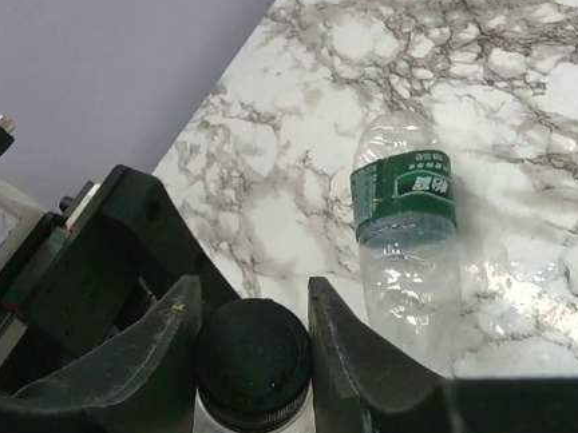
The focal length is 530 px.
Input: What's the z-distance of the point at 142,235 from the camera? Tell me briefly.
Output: About 17.7 centimeters from the camera.
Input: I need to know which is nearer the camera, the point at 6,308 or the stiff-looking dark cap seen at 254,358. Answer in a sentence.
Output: It's the stiff-looking dark cap seen at 254,358.
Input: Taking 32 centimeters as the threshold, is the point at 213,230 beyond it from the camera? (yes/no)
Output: yes
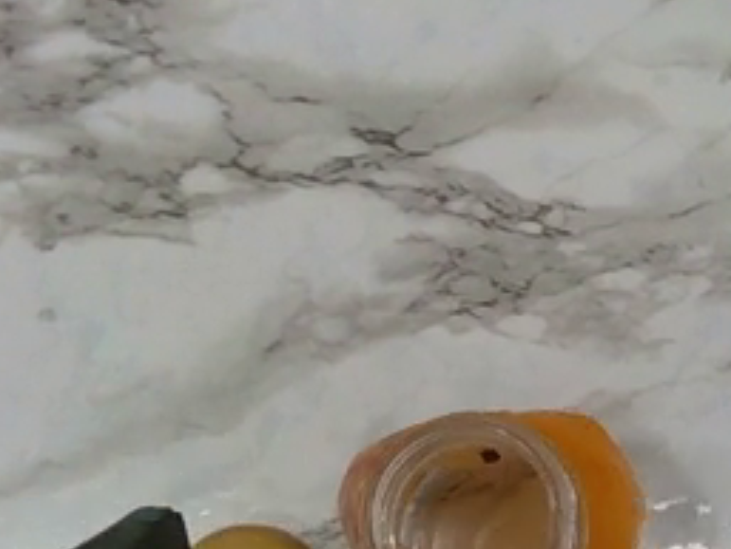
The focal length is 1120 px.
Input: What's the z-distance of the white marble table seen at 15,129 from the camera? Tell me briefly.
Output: About 35.8 centimeters from the camera.
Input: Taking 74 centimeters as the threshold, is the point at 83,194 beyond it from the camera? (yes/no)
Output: no
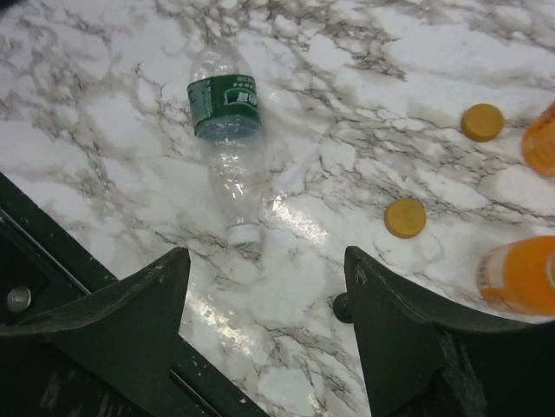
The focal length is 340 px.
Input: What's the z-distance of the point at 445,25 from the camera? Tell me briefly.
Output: About 39.8 centimeters from the camera.
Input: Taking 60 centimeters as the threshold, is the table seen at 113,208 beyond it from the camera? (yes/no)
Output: no
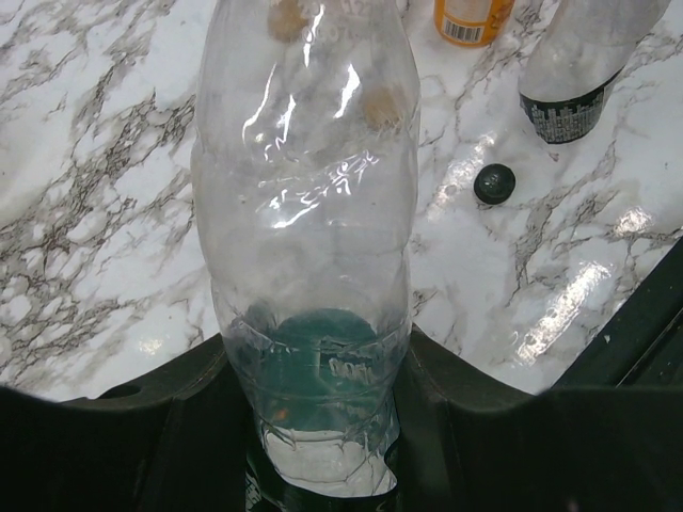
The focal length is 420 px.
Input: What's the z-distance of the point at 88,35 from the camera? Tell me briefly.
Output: About 40.7 centimeters from the camera.
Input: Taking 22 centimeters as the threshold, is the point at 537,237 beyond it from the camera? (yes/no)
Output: yes
